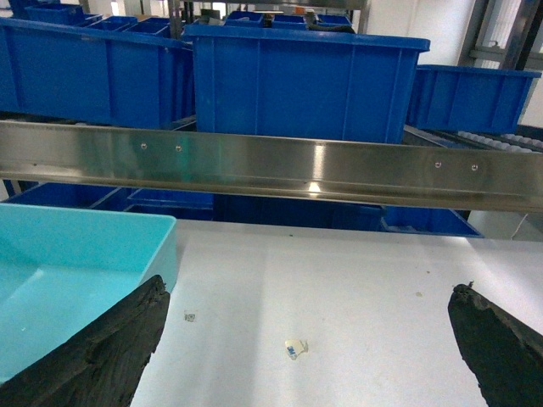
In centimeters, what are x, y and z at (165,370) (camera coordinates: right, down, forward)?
(-12.0, 17.3, 36.7)

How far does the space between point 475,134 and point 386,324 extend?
30.78 inches

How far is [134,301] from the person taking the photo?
86 mm

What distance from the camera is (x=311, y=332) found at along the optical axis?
0.42 meters

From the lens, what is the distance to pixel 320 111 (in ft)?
1.70

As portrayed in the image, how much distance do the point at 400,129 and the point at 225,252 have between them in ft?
1.11

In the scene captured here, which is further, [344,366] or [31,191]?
[31,191]

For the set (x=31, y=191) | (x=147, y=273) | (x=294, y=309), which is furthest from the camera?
(x=31, y=191)

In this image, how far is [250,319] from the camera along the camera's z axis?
1.434 ft

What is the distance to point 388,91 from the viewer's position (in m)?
0.50

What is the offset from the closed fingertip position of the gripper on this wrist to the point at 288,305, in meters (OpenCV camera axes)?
(0.006, 0.106, 0.361)

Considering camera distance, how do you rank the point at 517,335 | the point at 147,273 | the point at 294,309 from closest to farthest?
the point at 517,335 → the point at 147,273 → the point at 294,309

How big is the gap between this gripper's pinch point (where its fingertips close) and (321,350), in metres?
0.34

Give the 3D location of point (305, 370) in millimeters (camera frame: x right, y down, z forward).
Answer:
(32, 178, 378)

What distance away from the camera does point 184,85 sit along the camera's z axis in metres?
0.69

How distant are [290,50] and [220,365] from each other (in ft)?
1.39

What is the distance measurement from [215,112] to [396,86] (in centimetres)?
27.1

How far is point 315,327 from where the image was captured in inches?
16.95

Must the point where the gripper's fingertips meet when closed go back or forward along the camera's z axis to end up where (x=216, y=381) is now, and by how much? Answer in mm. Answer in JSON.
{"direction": "forward", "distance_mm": 258}

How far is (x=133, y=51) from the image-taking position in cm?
61.7

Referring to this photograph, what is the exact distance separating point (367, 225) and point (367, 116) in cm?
47.1

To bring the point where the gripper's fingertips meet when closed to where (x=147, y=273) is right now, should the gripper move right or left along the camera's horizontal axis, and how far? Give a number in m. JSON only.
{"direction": "left", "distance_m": 0.148}

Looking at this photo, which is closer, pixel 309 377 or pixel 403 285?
pixel 309 377

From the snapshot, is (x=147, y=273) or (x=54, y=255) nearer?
(x=147, y=273)

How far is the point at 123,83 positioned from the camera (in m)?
0.65

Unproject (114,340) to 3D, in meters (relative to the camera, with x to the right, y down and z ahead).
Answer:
(-0.036, 0.029, 0.075)

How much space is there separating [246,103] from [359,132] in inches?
7.09
